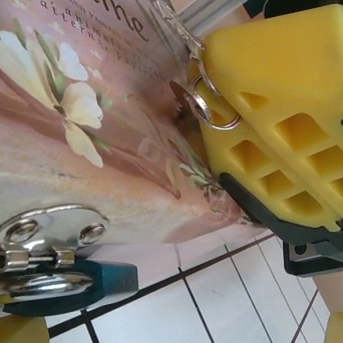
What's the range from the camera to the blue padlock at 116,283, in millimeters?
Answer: About 87 millimeters.
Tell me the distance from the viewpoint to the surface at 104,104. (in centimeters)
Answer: Roughly 8.3 centimeters from the viewpoint.
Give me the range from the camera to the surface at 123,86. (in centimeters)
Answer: I'd estimate 9.7 centimeters.
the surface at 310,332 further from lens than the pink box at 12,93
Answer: yes
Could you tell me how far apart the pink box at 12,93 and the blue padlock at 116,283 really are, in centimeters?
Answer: Somewhere around 4.7 centimeters.
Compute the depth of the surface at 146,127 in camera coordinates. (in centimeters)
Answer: That's 9.6 centimeters.
